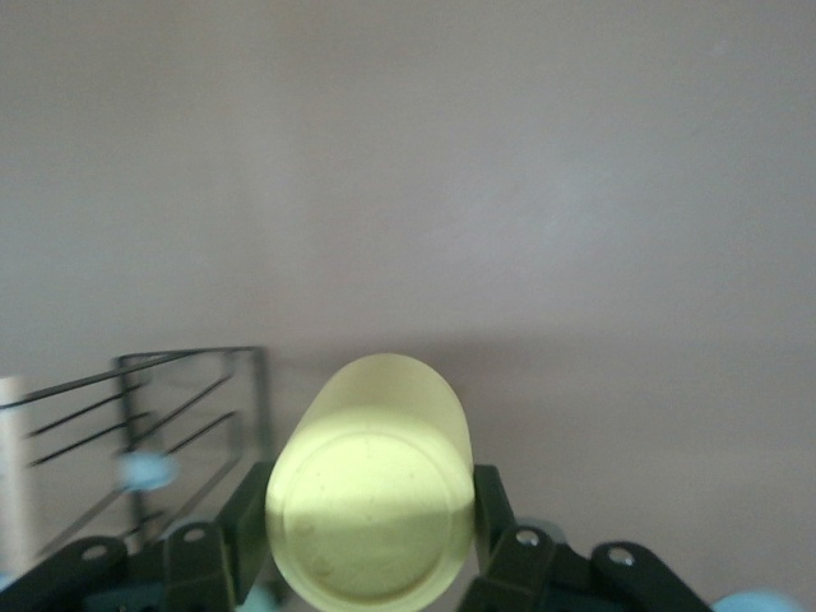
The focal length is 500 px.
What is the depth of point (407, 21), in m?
0.379
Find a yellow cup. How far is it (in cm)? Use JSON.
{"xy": [370, 494], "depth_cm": 12.8}
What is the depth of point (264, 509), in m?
0.137
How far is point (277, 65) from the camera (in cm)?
39.6
